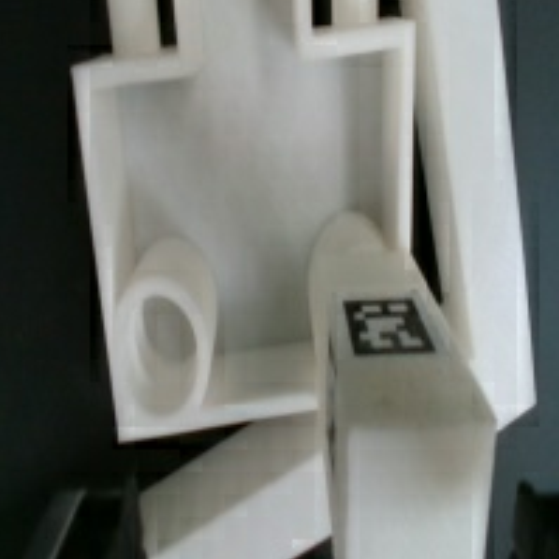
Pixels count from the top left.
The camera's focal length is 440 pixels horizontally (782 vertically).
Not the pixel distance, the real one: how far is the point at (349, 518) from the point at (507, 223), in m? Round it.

0.09 metres

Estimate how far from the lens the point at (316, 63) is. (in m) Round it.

0.16 metres

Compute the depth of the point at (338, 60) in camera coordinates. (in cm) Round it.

16 centimetres

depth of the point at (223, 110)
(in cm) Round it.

16 centimetres

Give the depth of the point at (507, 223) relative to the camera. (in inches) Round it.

6 inches

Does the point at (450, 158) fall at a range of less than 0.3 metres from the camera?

Yes

